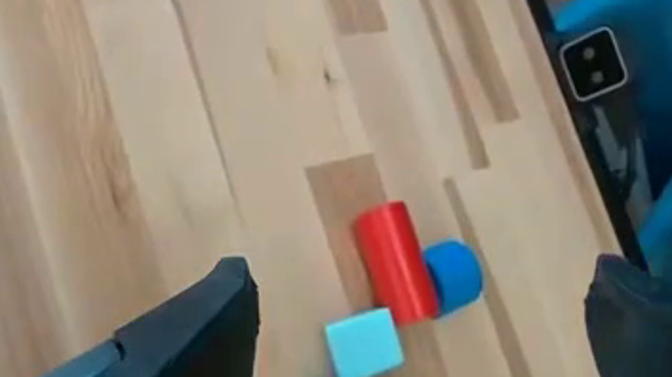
Guess how far the red cylinder @ 396,261 is from the lens.
316 mm
